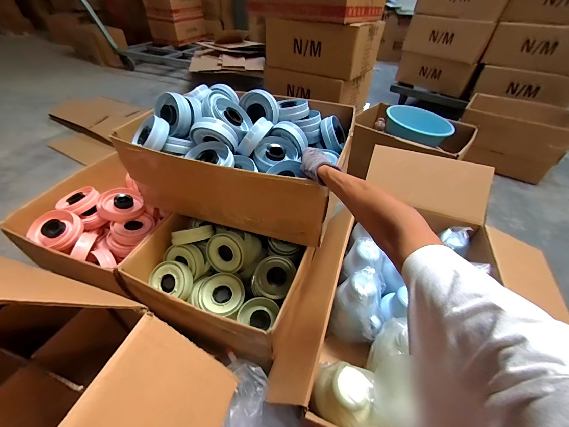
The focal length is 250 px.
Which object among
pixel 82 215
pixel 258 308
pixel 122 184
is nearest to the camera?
pixel 258 308

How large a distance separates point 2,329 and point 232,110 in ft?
2.236

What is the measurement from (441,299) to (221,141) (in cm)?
62.1

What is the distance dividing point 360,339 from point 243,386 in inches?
15.62

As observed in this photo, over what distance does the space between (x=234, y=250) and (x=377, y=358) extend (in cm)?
48.8

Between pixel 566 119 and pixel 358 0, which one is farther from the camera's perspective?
pixel 566 119

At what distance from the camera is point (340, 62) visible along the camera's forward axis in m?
1.449

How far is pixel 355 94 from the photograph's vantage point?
1.656m

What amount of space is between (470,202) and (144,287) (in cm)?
103.2

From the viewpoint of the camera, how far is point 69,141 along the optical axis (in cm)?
200.2

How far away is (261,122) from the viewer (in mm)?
699

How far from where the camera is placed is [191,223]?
88.2 cm

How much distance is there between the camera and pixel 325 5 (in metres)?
1.278

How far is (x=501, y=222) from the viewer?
137.5 cm

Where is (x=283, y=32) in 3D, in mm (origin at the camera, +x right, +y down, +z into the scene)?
(-7, -1103, 1494)

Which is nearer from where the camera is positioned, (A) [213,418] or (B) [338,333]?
(A) [213,418]

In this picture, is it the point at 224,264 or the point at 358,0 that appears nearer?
the point at 224,264

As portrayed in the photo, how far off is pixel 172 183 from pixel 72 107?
2.167 metres

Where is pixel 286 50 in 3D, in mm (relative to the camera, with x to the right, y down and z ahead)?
(10, -1033, 1556)

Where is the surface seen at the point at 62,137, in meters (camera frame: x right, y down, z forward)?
(-1.777, -0.608, 1.968)

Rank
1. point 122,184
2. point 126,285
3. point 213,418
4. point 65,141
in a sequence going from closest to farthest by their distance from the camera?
point 213,418
point 126,285
point 122,184
point 65,141

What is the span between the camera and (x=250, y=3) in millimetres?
1530

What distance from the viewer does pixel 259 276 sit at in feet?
2.552
